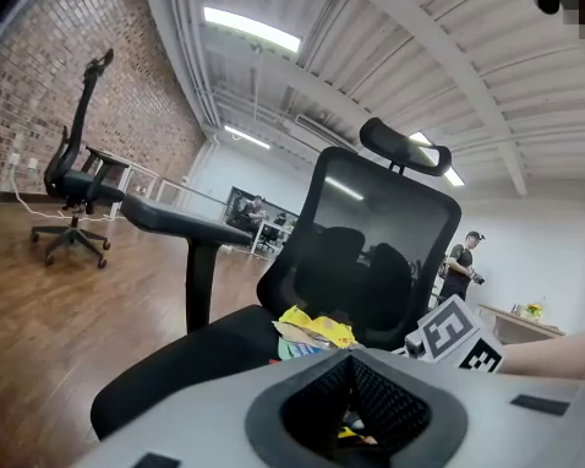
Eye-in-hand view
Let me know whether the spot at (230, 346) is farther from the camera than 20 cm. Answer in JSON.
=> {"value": true}
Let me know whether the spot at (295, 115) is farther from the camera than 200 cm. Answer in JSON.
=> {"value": true}
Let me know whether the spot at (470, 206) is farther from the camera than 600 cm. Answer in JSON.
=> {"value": false}
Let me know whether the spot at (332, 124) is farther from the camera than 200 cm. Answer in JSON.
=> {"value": true}
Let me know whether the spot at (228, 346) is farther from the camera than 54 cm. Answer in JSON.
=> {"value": false}
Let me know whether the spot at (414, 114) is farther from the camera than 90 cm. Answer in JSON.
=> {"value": true}
